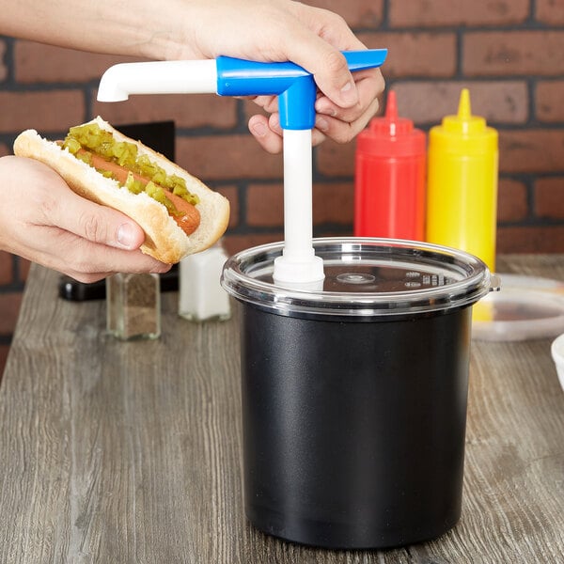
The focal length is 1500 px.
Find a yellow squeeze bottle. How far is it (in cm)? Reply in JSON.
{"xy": [463, 184], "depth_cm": 148.4}
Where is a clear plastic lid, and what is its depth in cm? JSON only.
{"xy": [363, 279], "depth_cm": 100.1}
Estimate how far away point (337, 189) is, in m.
1.968
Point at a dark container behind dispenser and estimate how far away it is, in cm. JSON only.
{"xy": [356, 391], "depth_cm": 94.6}
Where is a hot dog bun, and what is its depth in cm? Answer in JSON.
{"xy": [134, 203], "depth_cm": 106.0}
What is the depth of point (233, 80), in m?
0.989
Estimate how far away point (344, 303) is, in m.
0.930
